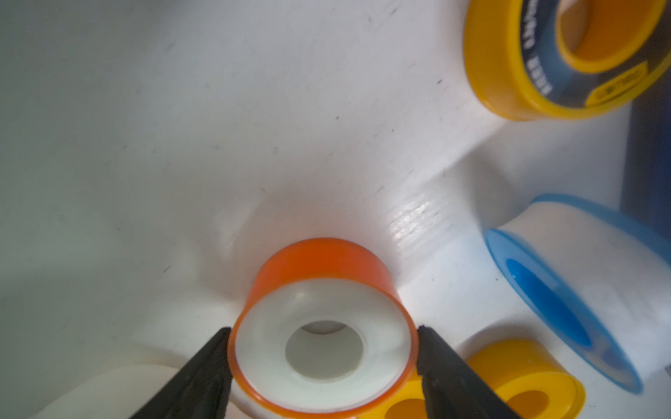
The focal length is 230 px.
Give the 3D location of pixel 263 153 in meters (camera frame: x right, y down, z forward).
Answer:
(-0.025, -0.018, 0.087)

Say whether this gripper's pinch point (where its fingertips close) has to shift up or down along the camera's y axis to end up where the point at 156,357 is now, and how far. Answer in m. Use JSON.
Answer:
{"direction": "down", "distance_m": 0.021}

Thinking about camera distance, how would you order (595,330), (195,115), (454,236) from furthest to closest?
(454,236), (195,115), (595,330)

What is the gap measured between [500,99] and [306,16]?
0.066 m

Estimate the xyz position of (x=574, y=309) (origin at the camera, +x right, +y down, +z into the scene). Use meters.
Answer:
(0.067, 0.026, 0.064)

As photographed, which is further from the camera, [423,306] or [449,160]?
[423,306]

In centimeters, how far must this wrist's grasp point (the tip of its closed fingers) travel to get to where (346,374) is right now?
1.3

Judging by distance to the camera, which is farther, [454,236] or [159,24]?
[454,236]

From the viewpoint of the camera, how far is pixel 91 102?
7.9cm

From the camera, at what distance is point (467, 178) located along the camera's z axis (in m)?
0.093

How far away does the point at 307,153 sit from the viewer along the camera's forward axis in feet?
0.287

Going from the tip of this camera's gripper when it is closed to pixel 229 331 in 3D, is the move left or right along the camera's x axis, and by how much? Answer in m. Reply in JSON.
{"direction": "left", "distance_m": 0.040}

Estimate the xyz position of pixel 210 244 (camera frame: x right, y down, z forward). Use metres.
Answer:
(-0.051, 0.015, 0.099)

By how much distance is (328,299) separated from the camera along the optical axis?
79 millimetres

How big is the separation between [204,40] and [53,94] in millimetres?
54

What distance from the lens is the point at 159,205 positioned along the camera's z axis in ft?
0.304

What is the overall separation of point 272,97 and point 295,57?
0.046 ft

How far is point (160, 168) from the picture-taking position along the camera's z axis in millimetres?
88

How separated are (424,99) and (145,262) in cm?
12.7

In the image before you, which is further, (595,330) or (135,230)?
(135,230)

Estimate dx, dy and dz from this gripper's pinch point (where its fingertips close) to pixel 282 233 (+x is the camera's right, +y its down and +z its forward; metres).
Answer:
(-0.021, -0.040, 0.003)

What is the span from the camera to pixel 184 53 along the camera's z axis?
0.075 metres

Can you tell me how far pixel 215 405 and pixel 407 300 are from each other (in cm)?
8.7

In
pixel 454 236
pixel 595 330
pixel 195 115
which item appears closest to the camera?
pixel 595 330

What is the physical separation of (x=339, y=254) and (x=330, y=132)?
4.2cm

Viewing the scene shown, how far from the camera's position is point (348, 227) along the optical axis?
9.9cm

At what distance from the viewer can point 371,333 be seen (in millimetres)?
84
